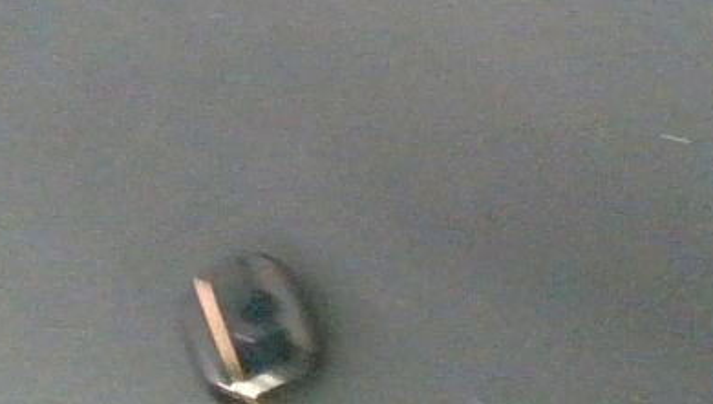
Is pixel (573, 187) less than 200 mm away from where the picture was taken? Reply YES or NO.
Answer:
NO
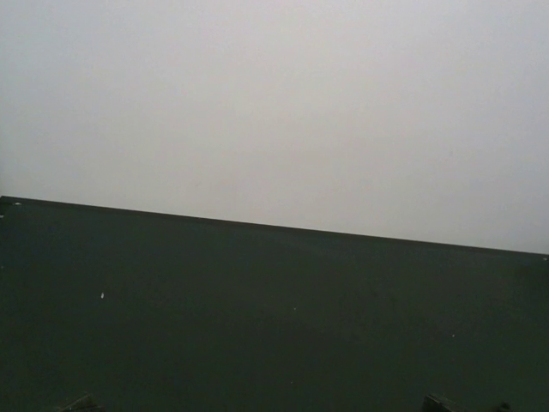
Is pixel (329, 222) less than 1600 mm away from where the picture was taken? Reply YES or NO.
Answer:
YES
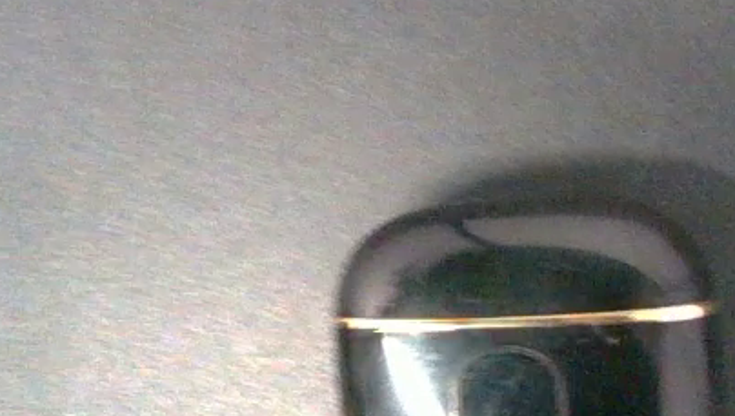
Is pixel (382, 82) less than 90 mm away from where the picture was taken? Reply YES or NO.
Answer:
NO
